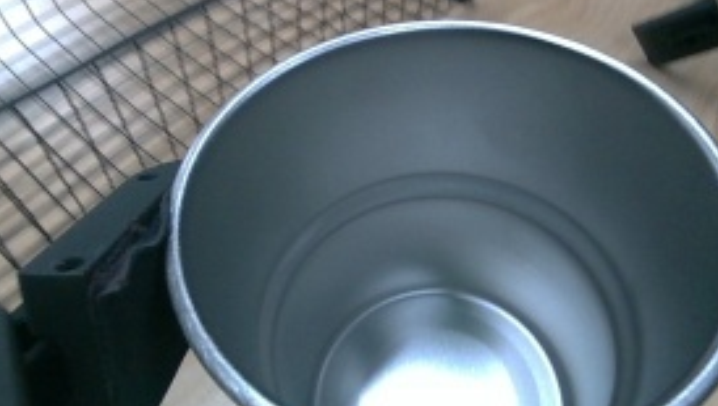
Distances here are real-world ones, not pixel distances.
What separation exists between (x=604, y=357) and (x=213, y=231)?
76mm

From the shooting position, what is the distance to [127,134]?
261 mm

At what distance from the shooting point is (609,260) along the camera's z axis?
4.11 inches

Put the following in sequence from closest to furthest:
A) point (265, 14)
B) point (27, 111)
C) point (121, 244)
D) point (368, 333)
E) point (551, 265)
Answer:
point (121, 244), point (551, 265), point (368, 333), point (27, 111), point (265, 14)

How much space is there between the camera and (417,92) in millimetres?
112

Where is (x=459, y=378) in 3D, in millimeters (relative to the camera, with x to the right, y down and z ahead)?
(24, 41, 132)

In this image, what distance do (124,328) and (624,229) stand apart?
0.08 metres

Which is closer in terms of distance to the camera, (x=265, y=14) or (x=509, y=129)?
(x=509, y=129)

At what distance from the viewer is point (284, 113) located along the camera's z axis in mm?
103

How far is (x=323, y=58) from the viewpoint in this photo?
0.10 m

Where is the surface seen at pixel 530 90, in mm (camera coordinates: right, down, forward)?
(32, -21, 105)

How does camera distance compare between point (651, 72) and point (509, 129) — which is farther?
point (651, 72)

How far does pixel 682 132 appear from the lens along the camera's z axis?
85 millimetres

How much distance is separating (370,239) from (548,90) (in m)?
0.05

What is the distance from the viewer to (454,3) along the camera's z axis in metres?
0.32

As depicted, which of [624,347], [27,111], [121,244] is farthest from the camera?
[27,111]

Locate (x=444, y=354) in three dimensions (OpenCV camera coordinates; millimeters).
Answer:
(21, 37, 136)

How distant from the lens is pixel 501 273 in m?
0.13

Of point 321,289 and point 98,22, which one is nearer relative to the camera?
point 321,289

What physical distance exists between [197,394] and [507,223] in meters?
0.12

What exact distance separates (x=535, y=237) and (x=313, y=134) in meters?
0.05

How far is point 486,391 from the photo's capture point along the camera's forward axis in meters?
0.13

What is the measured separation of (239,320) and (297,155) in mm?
32
